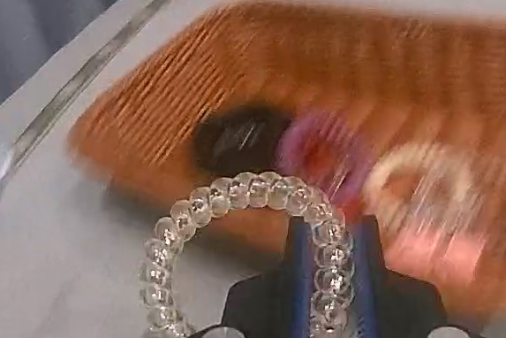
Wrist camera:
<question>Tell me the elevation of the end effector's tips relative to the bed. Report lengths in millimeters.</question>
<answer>122 mm.</answer>
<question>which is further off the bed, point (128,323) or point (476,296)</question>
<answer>Point (476,296).</answer>
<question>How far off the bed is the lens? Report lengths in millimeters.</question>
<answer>223 mm.</answer>
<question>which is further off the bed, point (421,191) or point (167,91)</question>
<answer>Point (167,91).</answer>
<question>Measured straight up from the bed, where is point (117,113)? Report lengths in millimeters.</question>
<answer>57 mm.</answer>
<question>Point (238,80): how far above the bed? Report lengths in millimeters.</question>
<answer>22 mm.</answer>
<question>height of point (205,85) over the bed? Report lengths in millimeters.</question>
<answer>34 mm.</answer>
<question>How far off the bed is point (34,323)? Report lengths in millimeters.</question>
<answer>0 mm.</answer>
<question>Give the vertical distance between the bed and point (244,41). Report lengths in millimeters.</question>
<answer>45 mm.</answer>
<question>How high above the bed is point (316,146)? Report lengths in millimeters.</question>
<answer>44 mm.</answer>
